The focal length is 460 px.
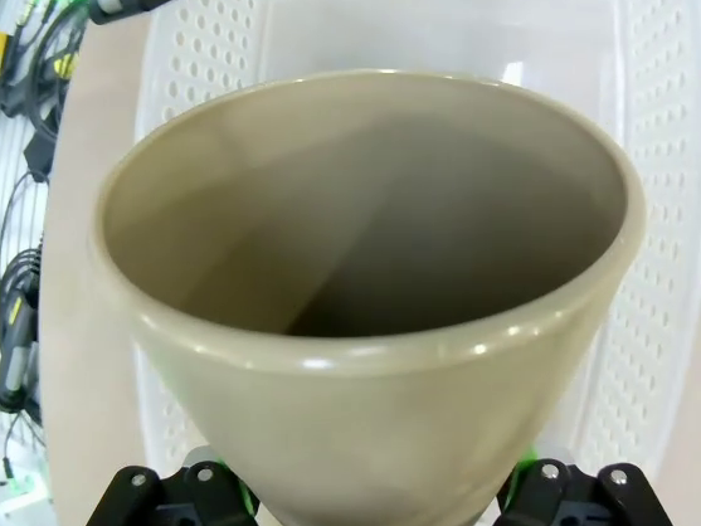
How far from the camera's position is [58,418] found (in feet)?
0.982

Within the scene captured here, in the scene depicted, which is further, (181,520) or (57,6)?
(57,6)

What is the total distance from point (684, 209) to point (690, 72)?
4.8 centimetres

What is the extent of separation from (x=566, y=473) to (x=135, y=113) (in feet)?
1.022

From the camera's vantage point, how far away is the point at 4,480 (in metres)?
0.457

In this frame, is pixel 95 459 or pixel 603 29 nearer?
pixel 603 29

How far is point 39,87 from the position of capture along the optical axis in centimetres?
45.2

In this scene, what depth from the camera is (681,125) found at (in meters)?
0.124

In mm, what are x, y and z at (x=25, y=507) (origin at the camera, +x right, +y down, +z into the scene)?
(-432, 317, 428)

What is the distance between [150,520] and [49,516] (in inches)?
23.29

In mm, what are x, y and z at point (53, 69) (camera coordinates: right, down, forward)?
(-373, -240, 450)

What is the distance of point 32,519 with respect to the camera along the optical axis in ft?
1.396

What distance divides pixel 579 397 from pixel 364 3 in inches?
9.83

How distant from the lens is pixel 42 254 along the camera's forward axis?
0.301 meters

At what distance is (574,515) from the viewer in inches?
3.20

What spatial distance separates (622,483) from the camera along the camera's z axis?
7.9 centimetres

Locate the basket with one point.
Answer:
(667, 200)

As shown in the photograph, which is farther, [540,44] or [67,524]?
[67,524]
